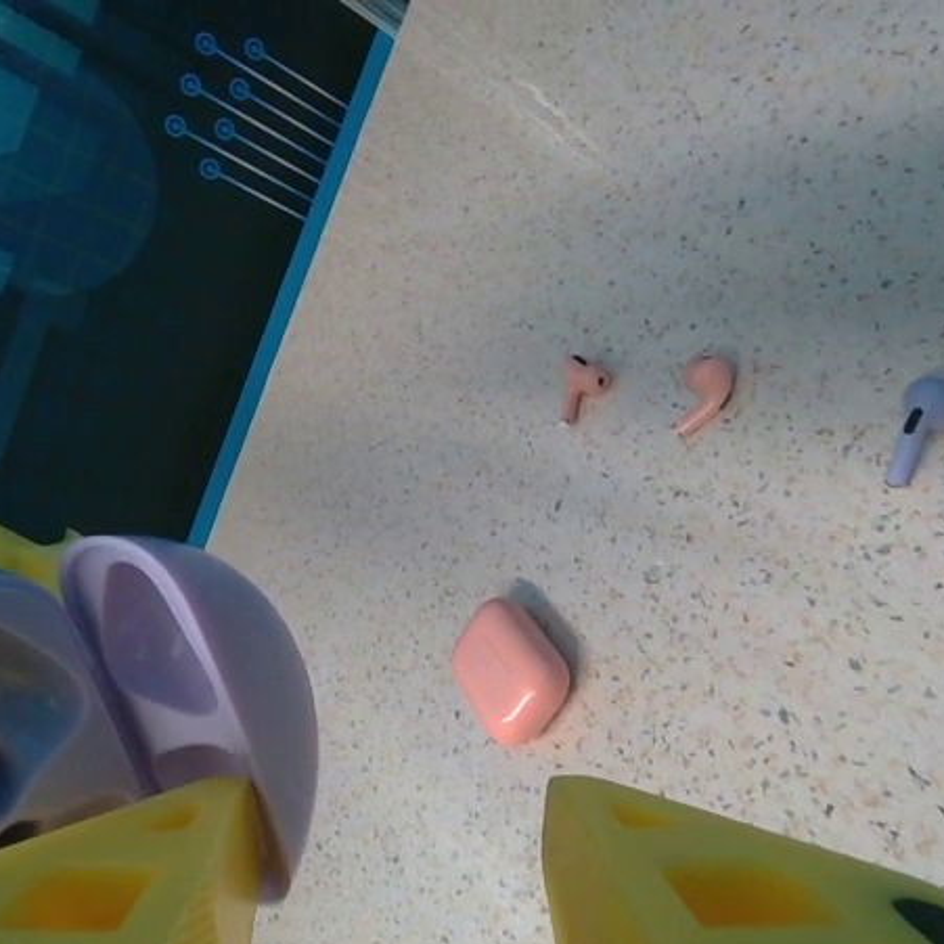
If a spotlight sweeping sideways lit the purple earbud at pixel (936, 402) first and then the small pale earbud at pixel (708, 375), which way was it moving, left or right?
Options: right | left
left

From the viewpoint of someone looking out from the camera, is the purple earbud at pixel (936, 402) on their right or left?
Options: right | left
right

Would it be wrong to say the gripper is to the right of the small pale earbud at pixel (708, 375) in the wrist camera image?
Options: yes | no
yes

